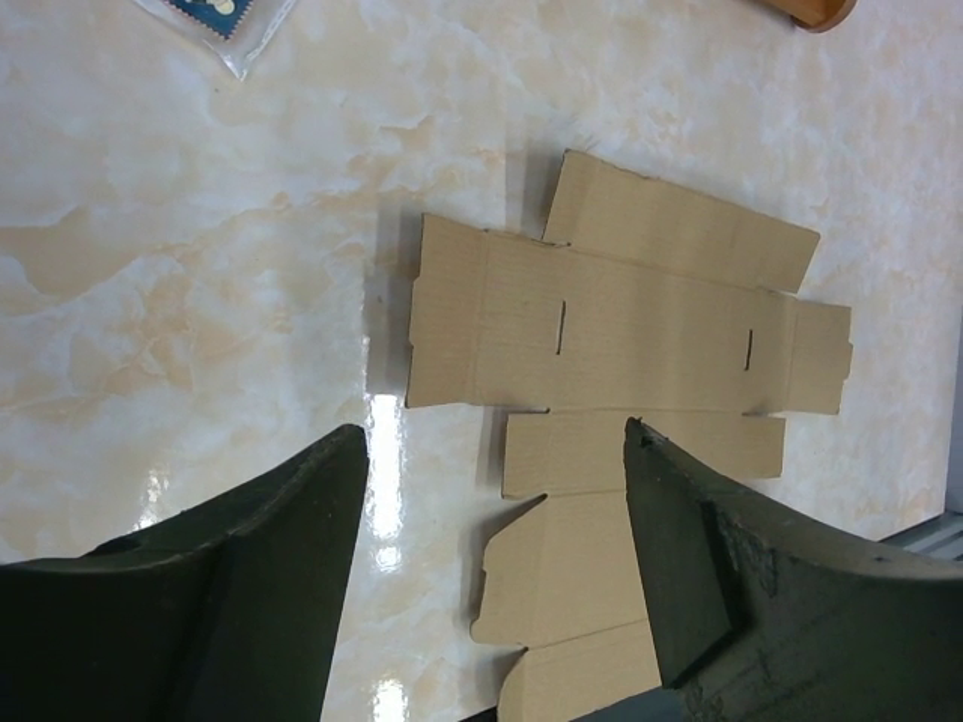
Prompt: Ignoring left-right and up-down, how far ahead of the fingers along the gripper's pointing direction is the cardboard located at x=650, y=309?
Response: Roughly 17.9 centimetres

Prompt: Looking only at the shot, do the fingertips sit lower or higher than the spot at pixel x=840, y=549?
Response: Higher

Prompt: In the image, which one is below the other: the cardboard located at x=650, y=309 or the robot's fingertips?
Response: The robot's fingertips

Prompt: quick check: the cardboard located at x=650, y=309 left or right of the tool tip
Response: Right

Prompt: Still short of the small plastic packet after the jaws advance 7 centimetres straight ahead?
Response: Yes

